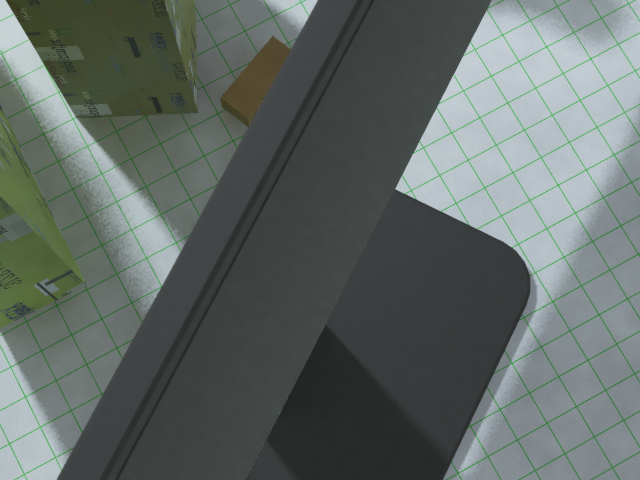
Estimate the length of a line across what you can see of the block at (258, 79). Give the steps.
Physical span ≈ 4.8 cm
Opposite edges: (232, 114), (284, 45)
Span in the image = √((284 - 232)² + (114 - 45)²) = 86 px
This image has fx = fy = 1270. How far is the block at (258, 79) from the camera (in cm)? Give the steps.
Depth = focal length × physical span / span in the image = 1270 × 4.8 / 86 = 70.9 cm
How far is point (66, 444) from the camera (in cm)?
66.0
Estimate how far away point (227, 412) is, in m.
0.347
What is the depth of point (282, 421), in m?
0.653
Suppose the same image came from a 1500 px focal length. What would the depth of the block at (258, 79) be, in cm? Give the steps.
Depth = focal length × physical span / span in the image = 1500 × 4.8 / 86 = 83.7 cm
